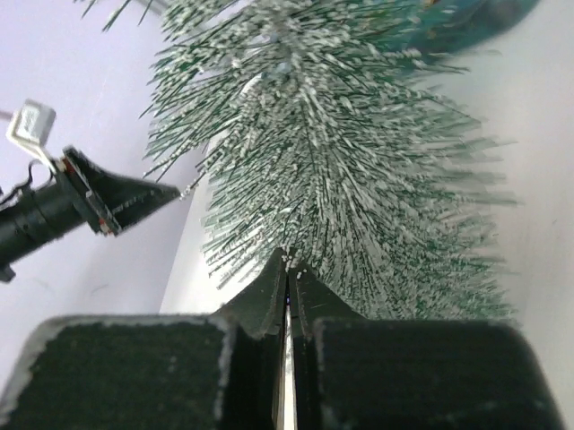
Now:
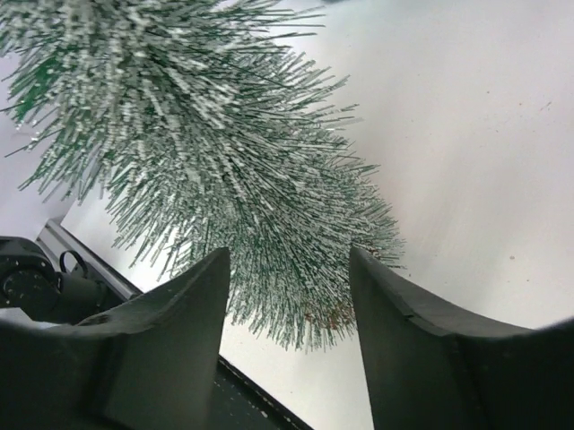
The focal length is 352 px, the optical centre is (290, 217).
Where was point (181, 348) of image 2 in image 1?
on the gripper
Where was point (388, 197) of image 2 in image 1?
hidden
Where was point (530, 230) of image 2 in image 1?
out of view
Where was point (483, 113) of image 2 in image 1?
[512, 234]
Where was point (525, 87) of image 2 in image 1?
[551, 199]
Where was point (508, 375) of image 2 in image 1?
on the gripper
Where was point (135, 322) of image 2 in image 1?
on the gripper
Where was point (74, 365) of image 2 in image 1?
on the gripper
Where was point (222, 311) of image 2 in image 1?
on the gripper
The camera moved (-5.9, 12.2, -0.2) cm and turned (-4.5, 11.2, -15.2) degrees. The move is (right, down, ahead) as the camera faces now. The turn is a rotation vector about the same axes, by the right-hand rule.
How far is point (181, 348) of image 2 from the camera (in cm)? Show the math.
Same point in image 1: it moves with the camera, so can't triangulate
Depth ~ 8.8 cm
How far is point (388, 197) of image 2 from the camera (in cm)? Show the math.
Same point in image 1: hidden, so can't triangulate
Depth ~ 32.2 cm
